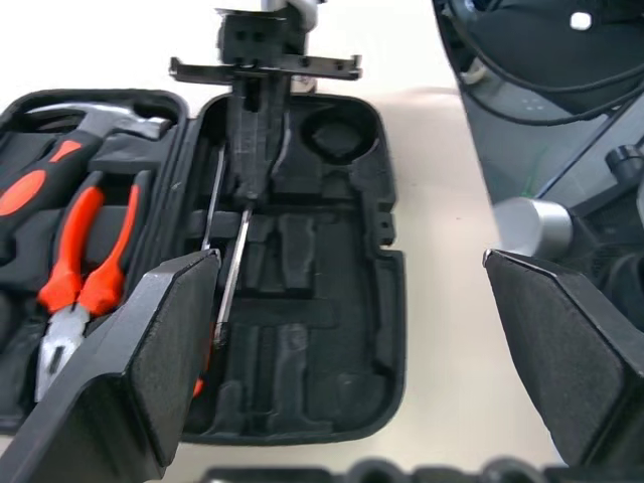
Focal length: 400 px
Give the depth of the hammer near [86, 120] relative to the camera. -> 295 mm
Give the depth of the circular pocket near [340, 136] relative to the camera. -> 303 mm
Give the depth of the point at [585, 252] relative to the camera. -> 384 mm
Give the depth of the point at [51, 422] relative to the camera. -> 54 mm
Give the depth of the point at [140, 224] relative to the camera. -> 244 mm
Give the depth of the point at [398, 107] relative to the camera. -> 344 mm
